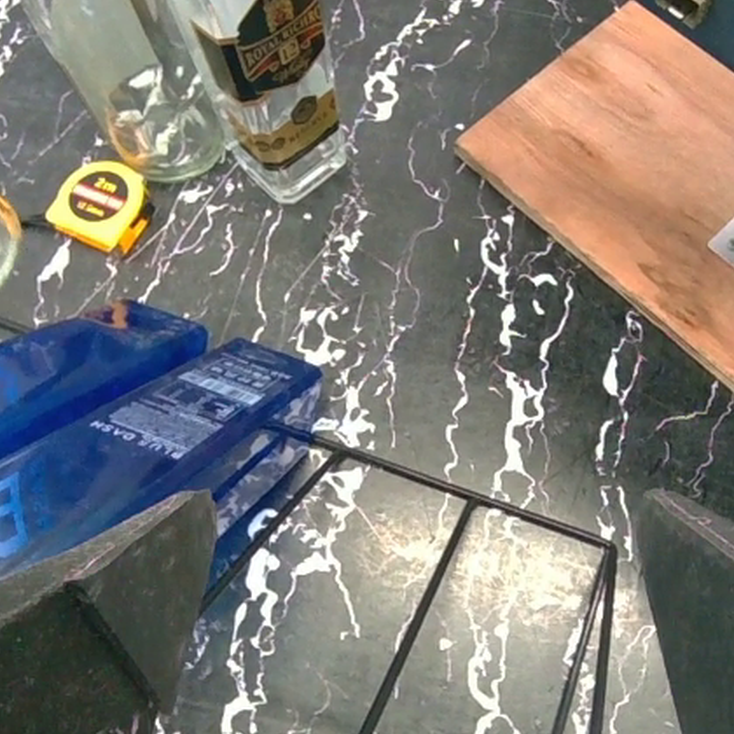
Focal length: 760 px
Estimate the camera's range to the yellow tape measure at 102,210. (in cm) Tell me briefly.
The yellow tape measure at 102,210 appears at a camera distance of 49.1 centimeters.
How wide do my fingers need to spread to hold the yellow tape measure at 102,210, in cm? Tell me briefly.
The yellow tape measure at 102,210 is approximately 6.1 centimeters in width.
